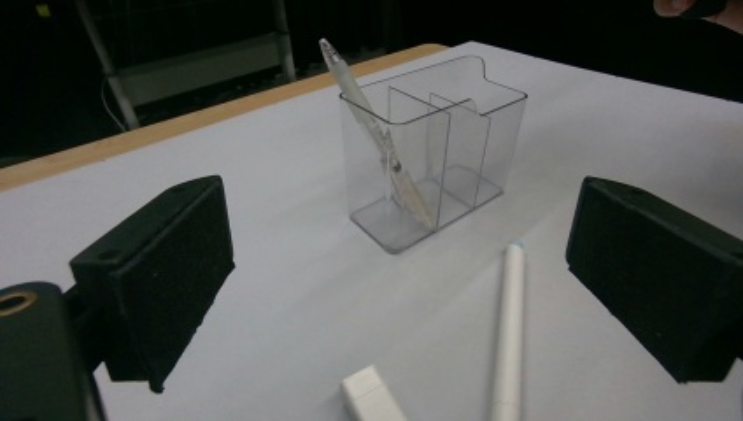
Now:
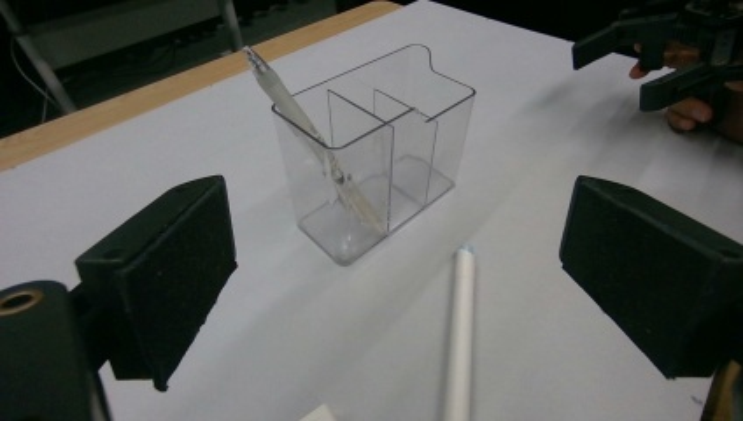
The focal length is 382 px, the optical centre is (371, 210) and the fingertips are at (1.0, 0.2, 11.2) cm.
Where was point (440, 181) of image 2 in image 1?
[489, 188]
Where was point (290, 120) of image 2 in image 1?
[355, 103]
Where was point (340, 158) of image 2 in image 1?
[398, 147]
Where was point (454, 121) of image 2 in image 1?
[505, 123]
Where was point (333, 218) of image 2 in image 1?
[385, 212]
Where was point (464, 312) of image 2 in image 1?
[514, 299]
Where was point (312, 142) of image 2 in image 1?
[373, 124]
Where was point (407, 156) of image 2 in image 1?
[457, 166]
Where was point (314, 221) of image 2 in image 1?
[366, 215]
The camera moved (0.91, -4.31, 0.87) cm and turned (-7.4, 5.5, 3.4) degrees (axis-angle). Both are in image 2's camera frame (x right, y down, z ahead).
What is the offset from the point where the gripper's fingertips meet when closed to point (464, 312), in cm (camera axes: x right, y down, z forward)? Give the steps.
In image 1: (514, 299)
Lens distortion: small
Without the rotation = (514, 299) rotated by (7.4, -5.5, -3.4) degrees = (474, 239)
Disparity in y = 239 - 312 = -73 px
Pixels from centre = 239 - 210 = 29 px
Depth = (focal length * move down - pixels from centre * move ahead) / disparity = (382 * (-4.31) - 29 * 0.87) / (-73) = (-1646.42 - 25.23) / (-73) = -1671.65 / (-73) = 22.9 cm
Right of the camera = (x - centre x) * depth / focal length = (464 - 371) * 22.9 / 382 = 5.6 cm
Down from the camera = (y - centre y) * depth / focal length = (312 - 210) * 22.9 / 382 = 6.1 cm
From the fingertips = (right, down, depth) - fingertips = (5.6, 6.1, 22.9) - (1.0, 0.2, 11.2) = (4.6, 5.9, 11.7) cm
Between the fingers? no
